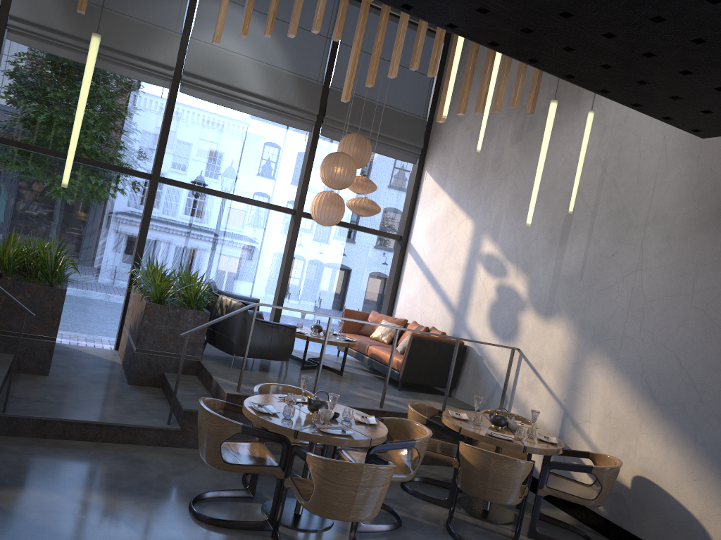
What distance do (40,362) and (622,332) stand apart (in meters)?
5.72

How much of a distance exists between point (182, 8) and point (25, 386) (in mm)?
5256

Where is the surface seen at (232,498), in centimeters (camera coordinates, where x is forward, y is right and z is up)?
(471, -96, -172)

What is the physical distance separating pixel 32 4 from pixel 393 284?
20.2ft

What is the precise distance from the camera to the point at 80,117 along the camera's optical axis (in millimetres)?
4053

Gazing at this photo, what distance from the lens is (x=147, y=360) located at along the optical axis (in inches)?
264

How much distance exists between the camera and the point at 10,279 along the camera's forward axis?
6.17 meters

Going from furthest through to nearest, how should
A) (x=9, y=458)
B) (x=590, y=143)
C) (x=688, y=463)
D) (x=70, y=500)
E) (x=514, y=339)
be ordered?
(x=514, y=339) > (x=590, y=143) > (x=688, y=463) > (x=9, y=458) > (x=70, y=500)

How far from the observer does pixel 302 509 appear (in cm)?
465

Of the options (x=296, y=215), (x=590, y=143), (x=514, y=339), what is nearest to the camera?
(x=590, y=143)

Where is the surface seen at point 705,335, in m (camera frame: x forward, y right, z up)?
(5.12, 2.83, -0.53)

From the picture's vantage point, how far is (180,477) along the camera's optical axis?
193 inches

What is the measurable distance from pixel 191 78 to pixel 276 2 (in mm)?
2791

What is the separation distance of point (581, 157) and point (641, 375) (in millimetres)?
2120

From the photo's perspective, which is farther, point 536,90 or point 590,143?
point 536,90

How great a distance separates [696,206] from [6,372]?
621 cm

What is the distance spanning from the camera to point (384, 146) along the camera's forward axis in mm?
9680

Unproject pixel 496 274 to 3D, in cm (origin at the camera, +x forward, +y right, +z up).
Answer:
(777, 169, -6)

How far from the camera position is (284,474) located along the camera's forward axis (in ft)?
13.7

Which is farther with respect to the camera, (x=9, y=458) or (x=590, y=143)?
(x=590, y=143)

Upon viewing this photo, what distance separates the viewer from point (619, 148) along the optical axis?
634 cm

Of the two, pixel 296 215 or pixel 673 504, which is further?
pixel 296 215

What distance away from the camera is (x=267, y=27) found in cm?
600
